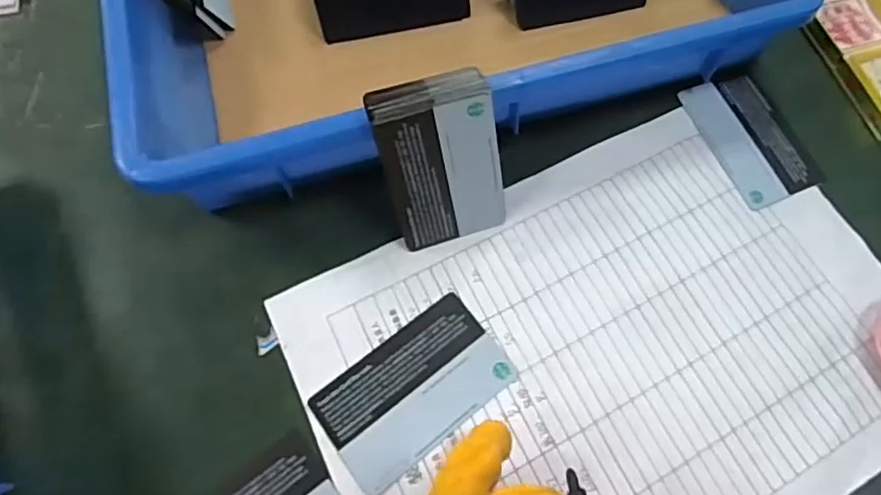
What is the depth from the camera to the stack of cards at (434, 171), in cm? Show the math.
Edge pixels: (421, 79), (465, 235)
Actual span across the line of sight ≈ 7.9 cm
Span in pixels = √((465 − 421)² + (235 − 79)²) = 162 px
Focal length ≈ 630 px
Distance from the camera = focal length × actual span / span in pixels = 630 × 7.9 / 162 = 30.7 cm
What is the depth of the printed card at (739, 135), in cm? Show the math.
Edge pixels: (704, 83), (783, 200)
Actual span across the line of sight ≈ 8.3 cm
Span in pixels = √((783 − 704)² + (200 − 83)²) = 141 px
Distance from the camera = focal length × actual span / span in pixels = 630 × 8.3 / 141 = 37.1 cm
